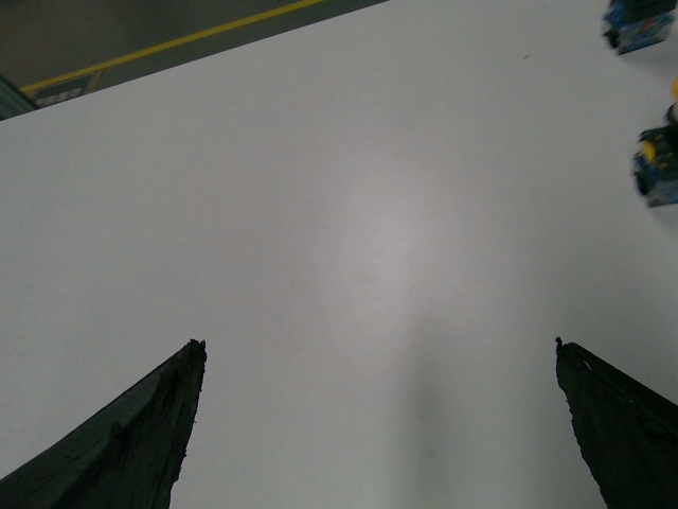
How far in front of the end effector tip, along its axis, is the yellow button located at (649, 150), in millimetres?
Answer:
156
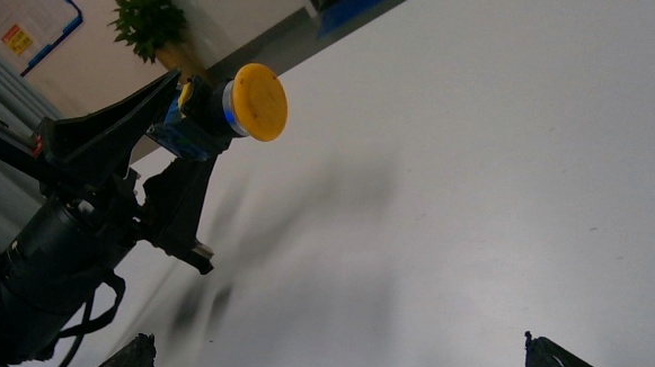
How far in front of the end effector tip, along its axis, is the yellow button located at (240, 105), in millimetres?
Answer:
139
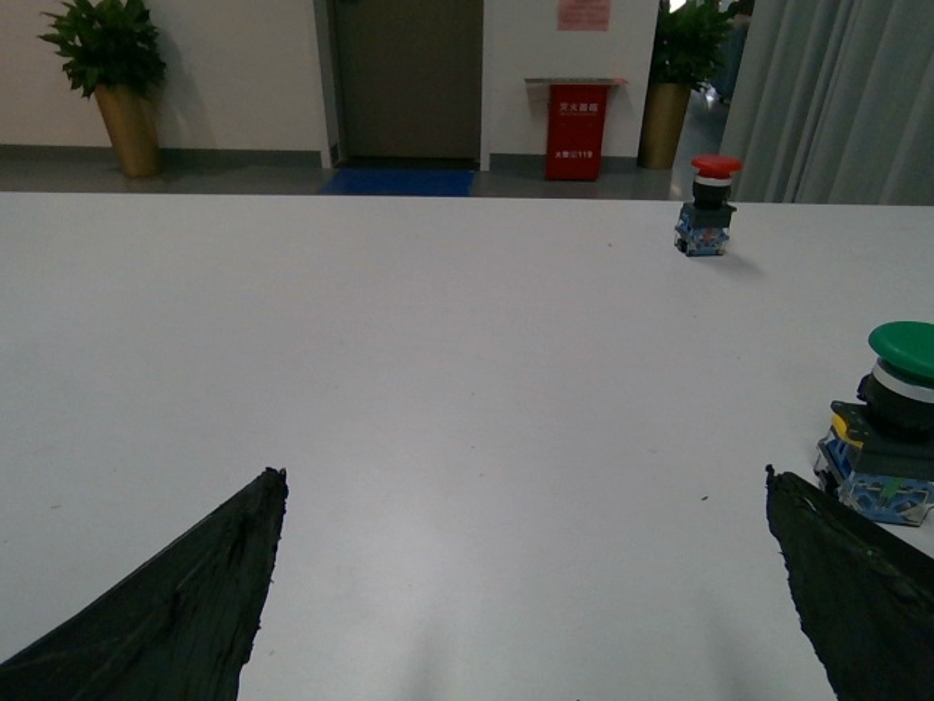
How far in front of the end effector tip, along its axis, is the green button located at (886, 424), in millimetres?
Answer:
95
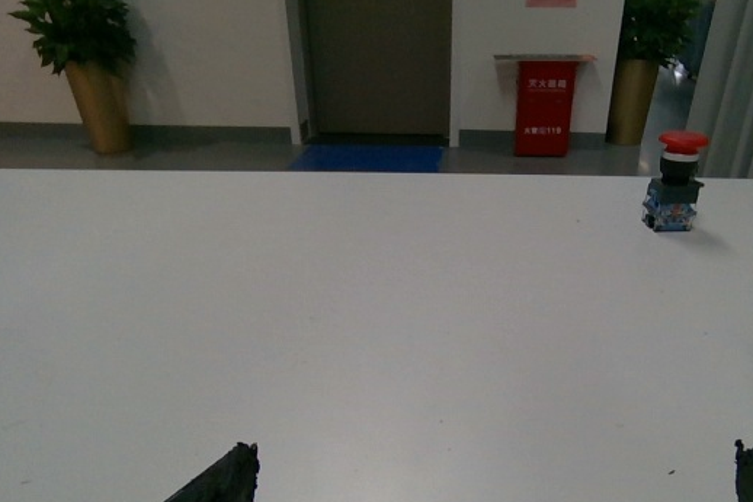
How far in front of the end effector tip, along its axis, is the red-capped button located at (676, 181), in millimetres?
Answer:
386
